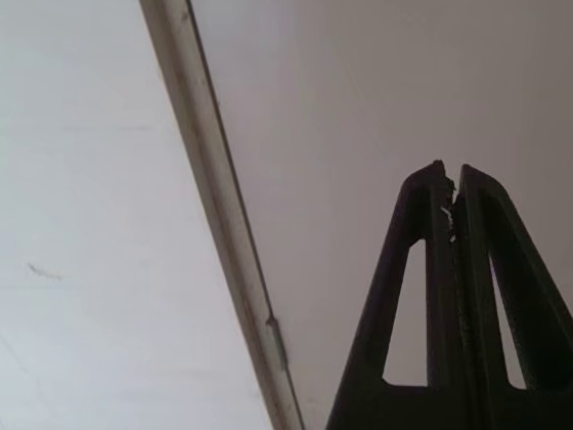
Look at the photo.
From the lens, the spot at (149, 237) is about 79.3 centimeters away.
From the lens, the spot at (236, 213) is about 78.8 centimeters away.
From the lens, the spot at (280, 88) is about 66.8 centimeters away.
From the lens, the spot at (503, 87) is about 62.5 centimeters away.
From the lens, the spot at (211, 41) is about 64.8 centimeters away.
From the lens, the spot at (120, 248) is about 81.0 centimeters away.
